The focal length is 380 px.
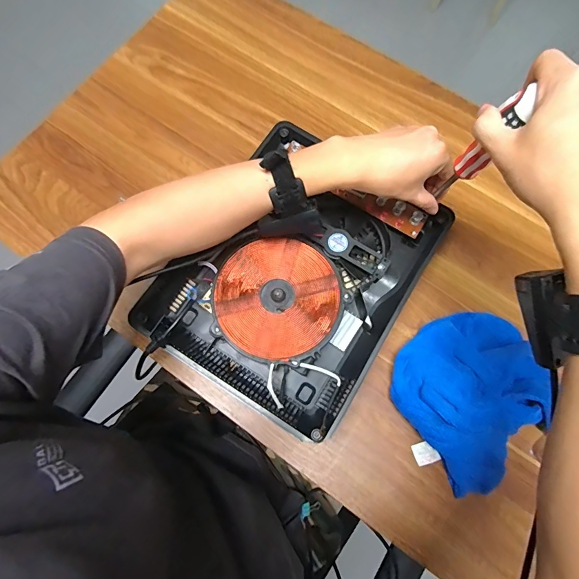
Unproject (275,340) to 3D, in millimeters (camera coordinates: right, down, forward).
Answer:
(-17, 61, 455)

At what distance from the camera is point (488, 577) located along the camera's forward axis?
42.5 centimetres

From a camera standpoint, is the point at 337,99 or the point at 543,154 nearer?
the point at 543,154

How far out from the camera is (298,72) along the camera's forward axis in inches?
24.76

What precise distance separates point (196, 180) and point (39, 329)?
0.606 ft

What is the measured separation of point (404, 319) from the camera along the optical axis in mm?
513

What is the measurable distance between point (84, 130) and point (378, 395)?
0.59 metres

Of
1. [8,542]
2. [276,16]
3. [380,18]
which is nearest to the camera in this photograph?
[8,542]

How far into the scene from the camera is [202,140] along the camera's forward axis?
0.60m

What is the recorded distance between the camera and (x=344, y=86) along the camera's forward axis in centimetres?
62.3

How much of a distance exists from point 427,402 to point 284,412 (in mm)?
164

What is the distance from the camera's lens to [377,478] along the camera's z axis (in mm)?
462

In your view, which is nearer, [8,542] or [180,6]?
[8,542]

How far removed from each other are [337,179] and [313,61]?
1.216 ft

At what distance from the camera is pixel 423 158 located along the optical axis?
379mm

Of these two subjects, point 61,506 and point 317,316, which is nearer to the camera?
point 61,506

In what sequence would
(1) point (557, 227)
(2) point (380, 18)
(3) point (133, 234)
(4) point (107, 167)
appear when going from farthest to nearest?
(2) point (380, 18)
(4) point (107, 167)
(3) point (133, 234)
(1) point (557, 227)

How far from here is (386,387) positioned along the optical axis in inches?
19.03

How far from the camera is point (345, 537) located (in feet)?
2.31

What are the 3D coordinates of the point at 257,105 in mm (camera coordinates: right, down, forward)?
(-51, -296, 614)

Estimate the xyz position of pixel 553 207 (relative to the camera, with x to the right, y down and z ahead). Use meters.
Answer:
(0.165, -0.051, 0.239)

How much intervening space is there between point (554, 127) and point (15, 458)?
0.40 m

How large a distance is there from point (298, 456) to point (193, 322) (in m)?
0.21
